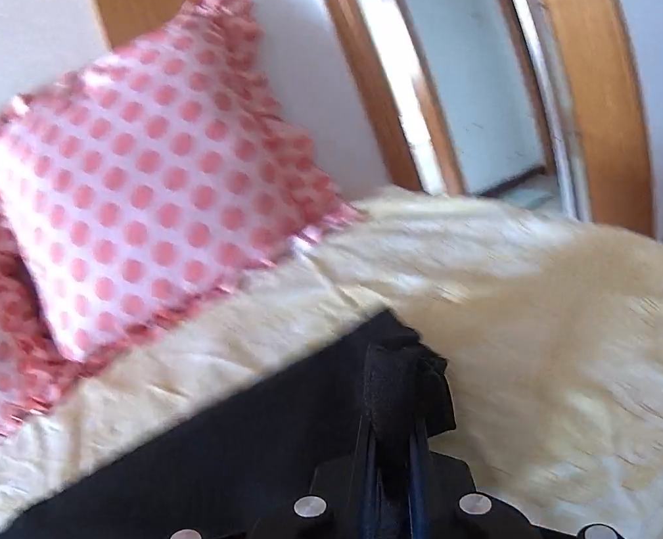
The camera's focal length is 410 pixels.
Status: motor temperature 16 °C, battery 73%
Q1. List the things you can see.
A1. Polka-dot pillow, cream bedspread, black fabric, gripper, wooden door frame

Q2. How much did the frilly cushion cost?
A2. The photo can't tell me what the cushion cost.

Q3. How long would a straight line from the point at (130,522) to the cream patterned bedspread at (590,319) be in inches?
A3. 10.9 inches

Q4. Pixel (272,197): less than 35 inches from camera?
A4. yes

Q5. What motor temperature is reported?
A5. 16 °C

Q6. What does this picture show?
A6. A black gripper is at a piece of black fabric lying on a shiny cream bedspread, with a pink polka-dot pillow and a doorway behind it.

